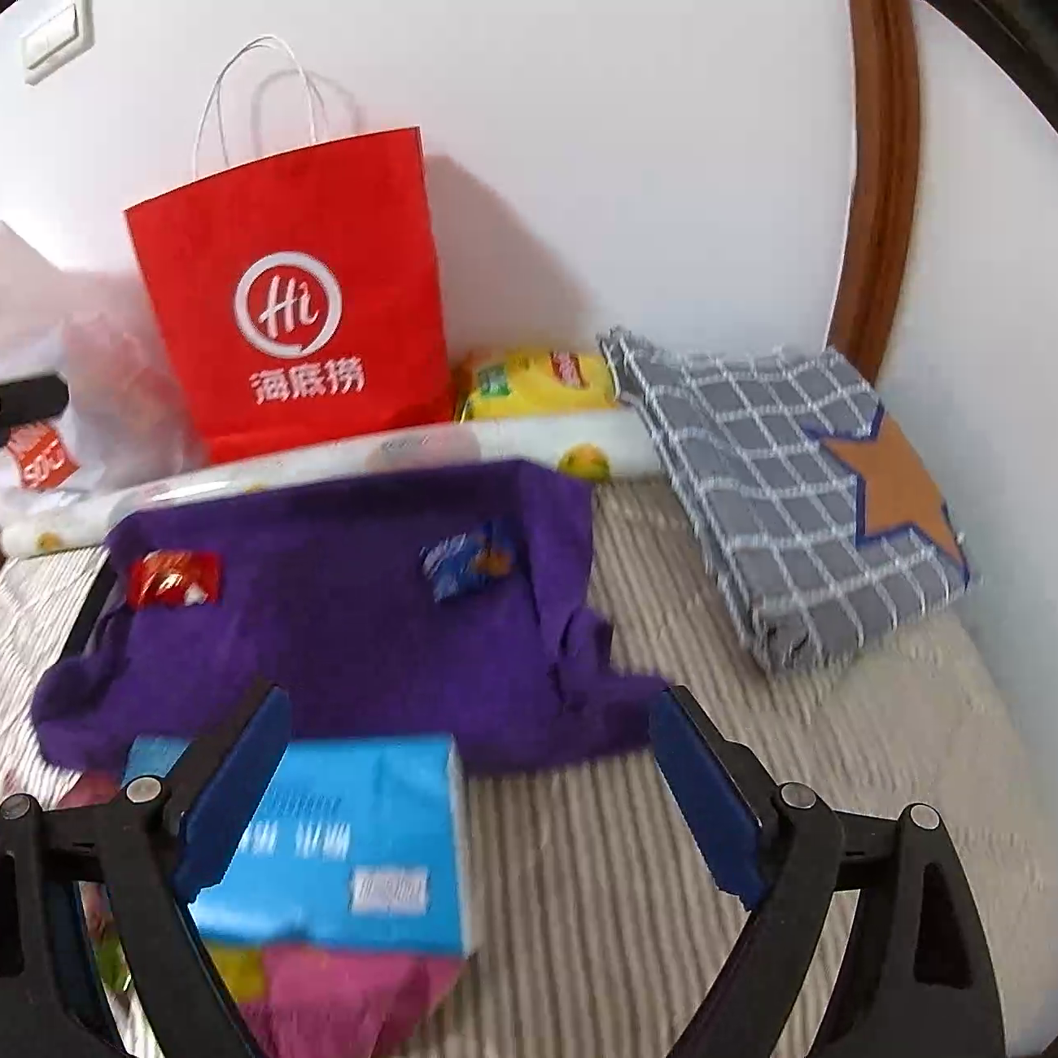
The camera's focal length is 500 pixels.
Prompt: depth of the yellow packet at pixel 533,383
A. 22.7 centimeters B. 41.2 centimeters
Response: B

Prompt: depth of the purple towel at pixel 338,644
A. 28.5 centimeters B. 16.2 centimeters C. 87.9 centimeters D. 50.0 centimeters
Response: A

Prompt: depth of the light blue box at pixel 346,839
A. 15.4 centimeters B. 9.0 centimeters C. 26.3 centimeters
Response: A

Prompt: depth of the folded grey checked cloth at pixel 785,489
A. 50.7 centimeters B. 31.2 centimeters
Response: B

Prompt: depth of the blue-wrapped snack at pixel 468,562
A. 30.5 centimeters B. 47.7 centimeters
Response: A

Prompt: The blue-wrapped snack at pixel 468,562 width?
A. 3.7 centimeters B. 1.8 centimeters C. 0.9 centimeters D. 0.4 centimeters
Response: A

